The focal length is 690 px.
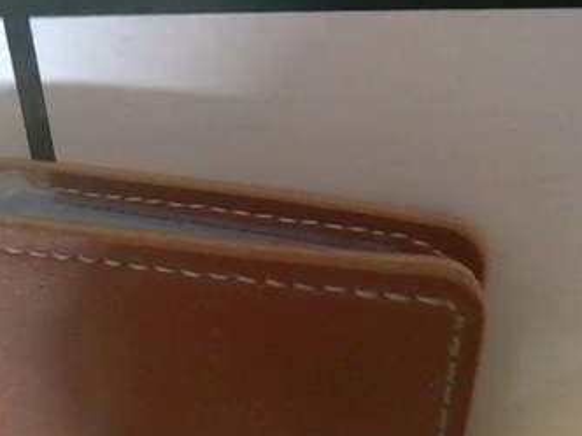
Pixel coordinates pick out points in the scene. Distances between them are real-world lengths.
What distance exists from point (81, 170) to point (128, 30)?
0.74 inches

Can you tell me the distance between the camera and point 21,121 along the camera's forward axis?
94mm

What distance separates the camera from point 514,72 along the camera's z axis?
7.4 cm

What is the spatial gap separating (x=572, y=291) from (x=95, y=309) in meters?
0.055

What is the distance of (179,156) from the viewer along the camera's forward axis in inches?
3.51

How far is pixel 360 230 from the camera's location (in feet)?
0.269

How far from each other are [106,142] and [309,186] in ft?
0.092

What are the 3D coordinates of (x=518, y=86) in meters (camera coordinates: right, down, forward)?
(0.024, -0.014, 0.075)

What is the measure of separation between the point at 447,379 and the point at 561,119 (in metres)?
0.030

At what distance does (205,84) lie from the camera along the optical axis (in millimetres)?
85

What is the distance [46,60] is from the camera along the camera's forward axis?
0.293ft

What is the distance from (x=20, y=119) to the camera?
94 millimetres

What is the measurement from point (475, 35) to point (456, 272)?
2.5cm

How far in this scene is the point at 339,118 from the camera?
0.267ft

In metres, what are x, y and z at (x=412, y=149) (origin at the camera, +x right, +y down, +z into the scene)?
(0.014, -0.008, 0.080)

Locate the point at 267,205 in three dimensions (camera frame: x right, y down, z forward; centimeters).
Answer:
(-0.3, -0.1, 8.4)

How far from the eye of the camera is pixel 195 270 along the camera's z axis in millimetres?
72

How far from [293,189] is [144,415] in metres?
0.033
